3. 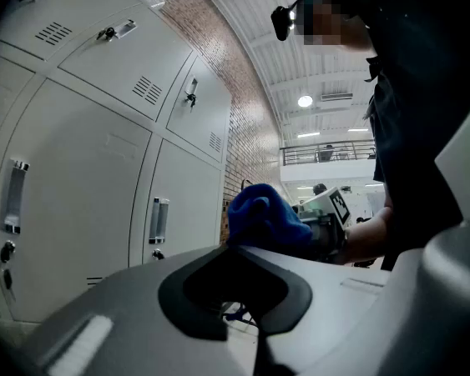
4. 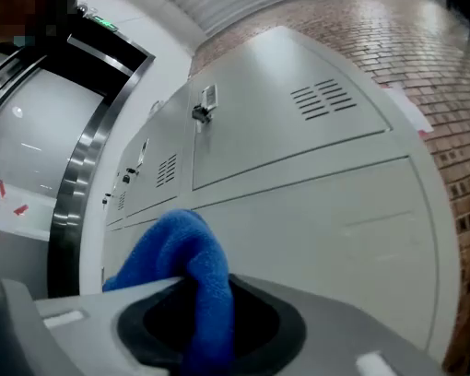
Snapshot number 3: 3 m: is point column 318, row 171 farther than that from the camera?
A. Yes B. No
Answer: A. Yes
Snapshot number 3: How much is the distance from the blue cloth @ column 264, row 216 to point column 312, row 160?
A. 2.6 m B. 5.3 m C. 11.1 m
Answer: B. 5.3 m
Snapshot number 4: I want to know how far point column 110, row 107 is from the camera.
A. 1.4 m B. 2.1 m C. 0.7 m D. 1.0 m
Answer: C. 0.7 m
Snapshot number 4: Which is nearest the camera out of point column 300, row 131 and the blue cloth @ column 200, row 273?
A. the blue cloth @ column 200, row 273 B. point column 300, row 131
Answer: A. the blue cloth @ column 200, row 273
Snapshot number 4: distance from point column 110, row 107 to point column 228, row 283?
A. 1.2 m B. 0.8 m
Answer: A. 1.2 m
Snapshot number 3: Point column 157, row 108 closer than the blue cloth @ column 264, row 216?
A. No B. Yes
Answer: A. No
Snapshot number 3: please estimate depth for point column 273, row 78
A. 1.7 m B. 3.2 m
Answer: B. 3.2 m
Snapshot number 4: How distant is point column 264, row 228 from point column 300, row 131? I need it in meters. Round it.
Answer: 0.1 m
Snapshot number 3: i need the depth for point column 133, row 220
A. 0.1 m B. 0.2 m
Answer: B. 0.2 m
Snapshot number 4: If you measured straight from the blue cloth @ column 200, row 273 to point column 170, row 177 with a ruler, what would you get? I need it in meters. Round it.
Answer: 0.2 m
